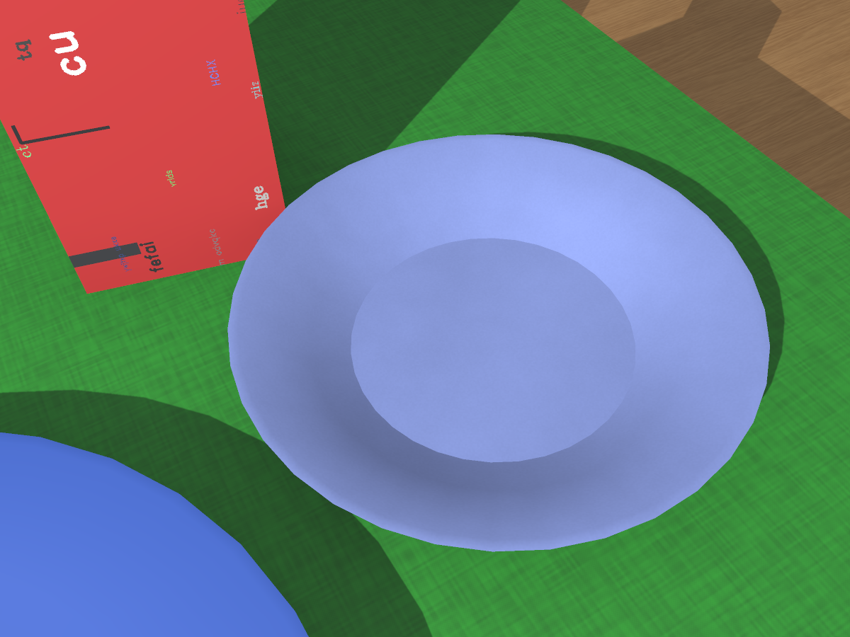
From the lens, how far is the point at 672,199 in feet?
0.93

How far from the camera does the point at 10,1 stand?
212 mm

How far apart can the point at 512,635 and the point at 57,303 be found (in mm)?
186

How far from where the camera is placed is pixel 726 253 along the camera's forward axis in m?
0.27

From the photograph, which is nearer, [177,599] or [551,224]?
[177,599]

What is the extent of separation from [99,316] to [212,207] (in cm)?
5.4

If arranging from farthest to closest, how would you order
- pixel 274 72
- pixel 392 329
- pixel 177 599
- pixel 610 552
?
pixel 274 72, pixel 392 329, pixel 610 552, pixel 177 599

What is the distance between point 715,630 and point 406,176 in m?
0.17

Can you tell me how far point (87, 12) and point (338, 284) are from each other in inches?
4.29

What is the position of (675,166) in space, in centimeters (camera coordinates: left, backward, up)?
(-9.7, -32.8, 5.9)

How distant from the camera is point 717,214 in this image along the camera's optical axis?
1.017ft

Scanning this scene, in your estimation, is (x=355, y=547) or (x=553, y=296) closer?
(x=355, y=547)

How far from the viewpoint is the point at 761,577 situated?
8.76 inches

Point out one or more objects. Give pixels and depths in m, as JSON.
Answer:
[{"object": "plate", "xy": [499, 342], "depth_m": 0.269}]

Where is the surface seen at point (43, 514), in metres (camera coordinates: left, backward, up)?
(0.099, -0.220, -0.051)

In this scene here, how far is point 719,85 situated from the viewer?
1.51 m

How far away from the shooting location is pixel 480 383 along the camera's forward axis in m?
0.26

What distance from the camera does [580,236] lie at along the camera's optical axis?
293 mm
